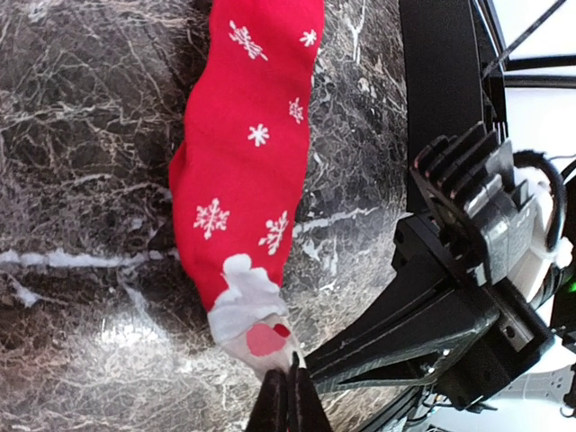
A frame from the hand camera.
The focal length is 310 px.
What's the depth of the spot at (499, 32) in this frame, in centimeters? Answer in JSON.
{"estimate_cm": 31.7}
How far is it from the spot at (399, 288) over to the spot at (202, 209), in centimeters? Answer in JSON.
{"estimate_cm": 8.9}
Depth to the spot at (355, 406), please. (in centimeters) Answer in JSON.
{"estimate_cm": 27.7}
